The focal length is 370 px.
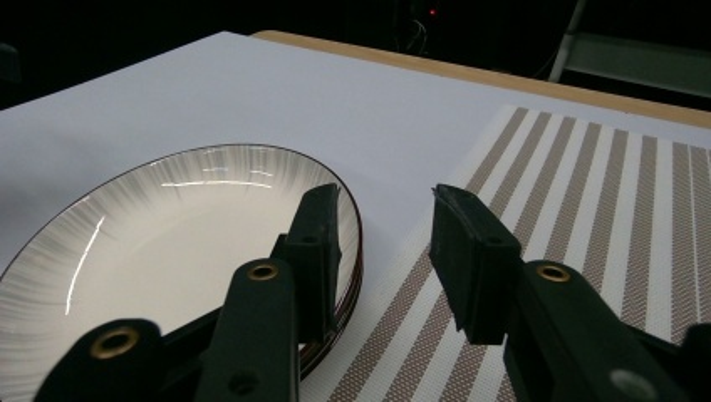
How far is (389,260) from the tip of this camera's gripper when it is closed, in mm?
130

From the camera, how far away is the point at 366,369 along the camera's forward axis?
7.29 inches

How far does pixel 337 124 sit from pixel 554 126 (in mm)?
211

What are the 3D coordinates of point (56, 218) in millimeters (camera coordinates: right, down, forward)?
(-175, 10, 211)

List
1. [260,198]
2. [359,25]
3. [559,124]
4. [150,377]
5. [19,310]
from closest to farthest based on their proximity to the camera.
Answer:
[150,377] → [19,310] → [260,198] → [559,124] → [359,25]

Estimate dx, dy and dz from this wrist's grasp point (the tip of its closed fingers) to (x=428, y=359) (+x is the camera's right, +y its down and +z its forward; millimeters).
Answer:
(29, 76, 76)

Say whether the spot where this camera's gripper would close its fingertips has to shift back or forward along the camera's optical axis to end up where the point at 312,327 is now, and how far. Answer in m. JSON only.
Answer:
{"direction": "back", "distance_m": 0.034}

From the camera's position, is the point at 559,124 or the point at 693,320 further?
the point at 559,124

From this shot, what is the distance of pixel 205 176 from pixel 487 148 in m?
0.238

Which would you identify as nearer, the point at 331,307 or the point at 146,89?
the point at 331,307

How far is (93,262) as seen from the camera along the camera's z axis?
0.222 meters

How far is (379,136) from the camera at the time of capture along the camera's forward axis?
1.138 feet

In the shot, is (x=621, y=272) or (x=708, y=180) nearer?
(x=621, y=272)

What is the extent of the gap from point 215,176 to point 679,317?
0.299 meters

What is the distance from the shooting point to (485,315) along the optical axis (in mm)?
77

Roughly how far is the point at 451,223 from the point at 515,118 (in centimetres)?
32.3

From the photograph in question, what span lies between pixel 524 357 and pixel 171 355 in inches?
2.50

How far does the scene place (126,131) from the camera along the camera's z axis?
364 mm

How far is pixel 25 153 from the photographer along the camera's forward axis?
33.9 cm

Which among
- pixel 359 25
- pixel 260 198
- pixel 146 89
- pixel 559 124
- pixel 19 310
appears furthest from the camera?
pixel 359 25

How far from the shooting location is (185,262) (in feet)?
0.766

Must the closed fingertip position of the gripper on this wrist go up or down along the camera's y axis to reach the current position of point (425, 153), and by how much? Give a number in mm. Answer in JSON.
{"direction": "up", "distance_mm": 49}

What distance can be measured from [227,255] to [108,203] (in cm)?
8.3

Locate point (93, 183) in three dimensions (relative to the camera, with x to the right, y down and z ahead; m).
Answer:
(-0.219, -0.014, 0.303)

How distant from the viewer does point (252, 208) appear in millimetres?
258

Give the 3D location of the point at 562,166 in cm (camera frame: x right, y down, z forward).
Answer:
(17.4, -2.9, 30.4)

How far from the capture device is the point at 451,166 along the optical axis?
0.309 m
